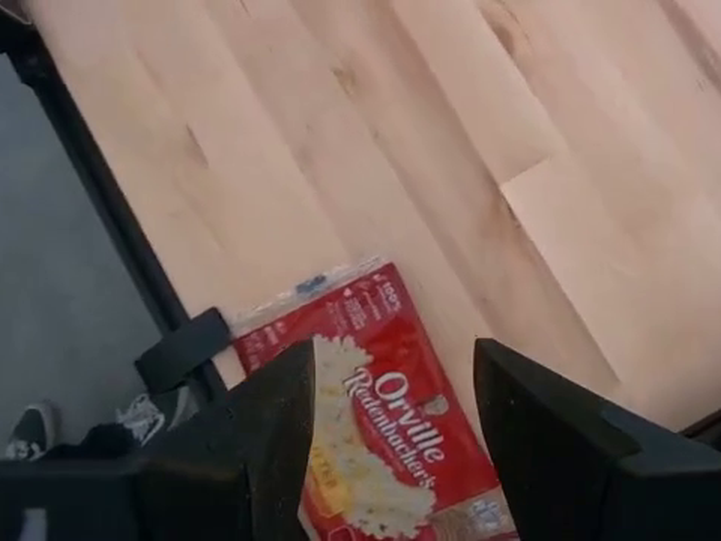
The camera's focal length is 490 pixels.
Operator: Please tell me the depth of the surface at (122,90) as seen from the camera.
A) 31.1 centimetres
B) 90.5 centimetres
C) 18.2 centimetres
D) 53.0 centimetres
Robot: A
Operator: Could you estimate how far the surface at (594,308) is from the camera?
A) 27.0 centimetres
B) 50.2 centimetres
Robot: A
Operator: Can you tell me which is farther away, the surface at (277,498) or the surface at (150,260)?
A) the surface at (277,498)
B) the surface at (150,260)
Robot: B
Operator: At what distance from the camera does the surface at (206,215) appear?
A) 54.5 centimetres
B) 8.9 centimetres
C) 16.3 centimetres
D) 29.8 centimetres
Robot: D
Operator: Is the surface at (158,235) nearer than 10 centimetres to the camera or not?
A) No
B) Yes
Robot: A
